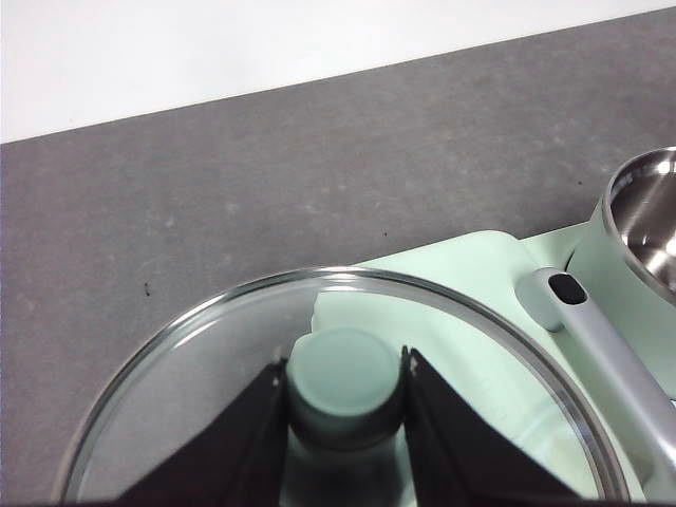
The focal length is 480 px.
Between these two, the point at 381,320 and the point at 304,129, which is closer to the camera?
the point at 381,320

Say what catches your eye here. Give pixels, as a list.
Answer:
- glass lid [212, 360]

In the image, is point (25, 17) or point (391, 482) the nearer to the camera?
point (391, 482)

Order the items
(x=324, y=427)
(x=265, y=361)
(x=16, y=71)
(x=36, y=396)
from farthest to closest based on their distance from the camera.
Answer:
(x=16, y=71), (x=36, y=396), (x=265, y=361), (x=324, y=427)

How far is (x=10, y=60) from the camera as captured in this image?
20.18 inches

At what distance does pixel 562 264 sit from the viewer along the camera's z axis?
0.39m

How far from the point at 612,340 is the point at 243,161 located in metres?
0.42

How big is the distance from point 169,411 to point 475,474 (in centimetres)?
12.2

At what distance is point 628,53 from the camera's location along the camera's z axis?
2.237ft

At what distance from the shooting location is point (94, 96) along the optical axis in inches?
22.63

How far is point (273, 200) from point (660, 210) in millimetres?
351

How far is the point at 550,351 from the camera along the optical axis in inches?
11.87

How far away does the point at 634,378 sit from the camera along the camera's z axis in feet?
0.83

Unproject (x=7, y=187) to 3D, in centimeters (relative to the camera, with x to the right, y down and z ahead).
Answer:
(-37.5, -7.4, 53.4)

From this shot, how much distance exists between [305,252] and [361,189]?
10.5 cm

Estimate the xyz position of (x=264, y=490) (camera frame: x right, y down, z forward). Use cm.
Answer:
(-1.5, 4.4, 8.9)

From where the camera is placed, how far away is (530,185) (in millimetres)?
524

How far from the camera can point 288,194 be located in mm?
521
